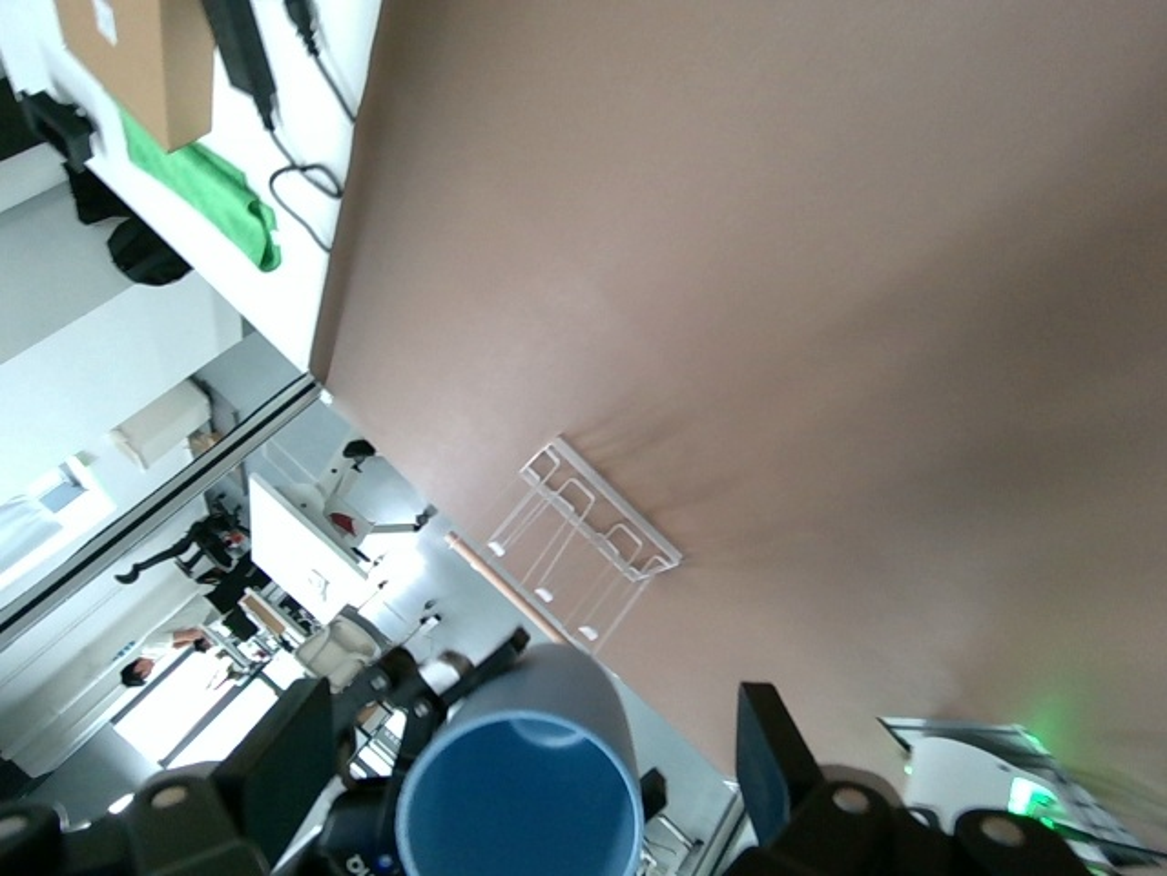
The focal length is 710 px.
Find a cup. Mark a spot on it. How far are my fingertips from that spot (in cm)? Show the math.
Where the fingertips would meet: at (541, 698), depth ≈ 16.4 cm
Cup: at (520, 774), depth ≈ 26.1 cm
Ahead = object depth − fingertip depth = 26.1 − 16.4 = 9.7 cm
Right of the fingertips ≈ -1.4 cm
Down from the fingertips ≈ 6.4 cm
Distance = √(ahead² + right² + down²) = √(9.7² + (-1.4)² + 6.4²) = 11.7 cm
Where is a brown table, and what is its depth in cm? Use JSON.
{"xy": [823, 274], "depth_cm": 51.6}
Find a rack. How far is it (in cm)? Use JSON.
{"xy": [595, 539], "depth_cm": 101.5}
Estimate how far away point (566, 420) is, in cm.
87.3
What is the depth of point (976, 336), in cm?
47.6
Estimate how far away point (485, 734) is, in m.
0.263
